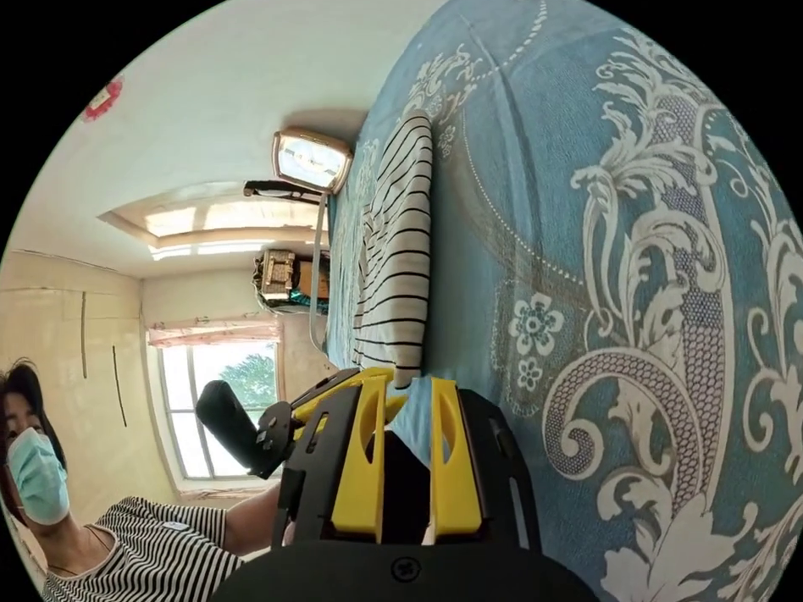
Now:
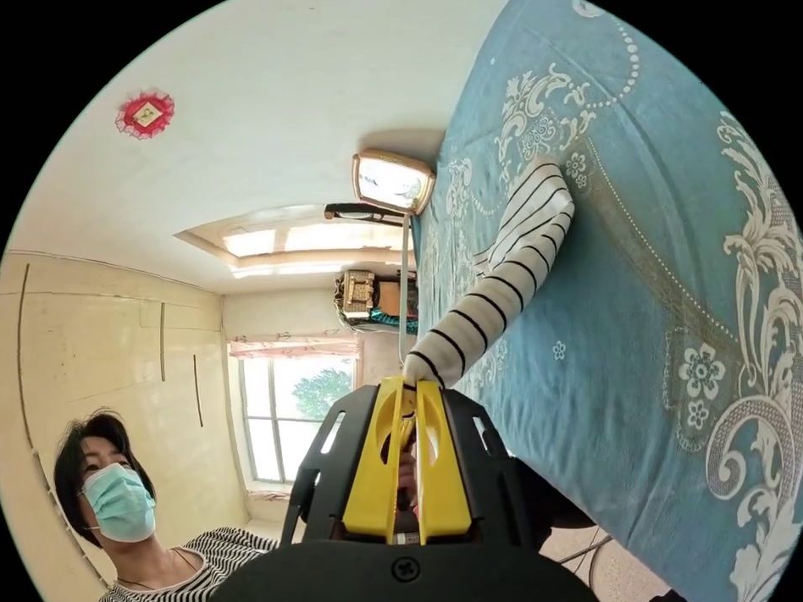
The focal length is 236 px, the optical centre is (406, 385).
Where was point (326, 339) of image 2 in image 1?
[245, 323]
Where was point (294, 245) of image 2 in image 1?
[214, 224]
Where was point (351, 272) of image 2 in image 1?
[270, 251]
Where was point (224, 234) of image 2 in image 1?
[146, 214]
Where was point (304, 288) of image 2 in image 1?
[224, 268]
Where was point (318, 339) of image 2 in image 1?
[236, 322]
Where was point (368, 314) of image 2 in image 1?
[288, 295]
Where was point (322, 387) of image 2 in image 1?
[249, 374]
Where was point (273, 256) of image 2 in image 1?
[192, 236]
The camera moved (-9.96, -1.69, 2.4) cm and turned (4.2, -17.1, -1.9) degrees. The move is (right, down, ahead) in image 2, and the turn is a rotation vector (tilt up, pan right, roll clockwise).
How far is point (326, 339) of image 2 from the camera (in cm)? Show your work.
Same point in image 1: (245, 323)
Lens distortion: too large to triangulate
Depth ≈ 360.9 cm
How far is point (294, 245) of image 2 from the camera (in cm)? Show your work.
Same point in image 1: (214, 224)
Lens distortion: too large to triangulate
Depth ≈ 210.9 cm
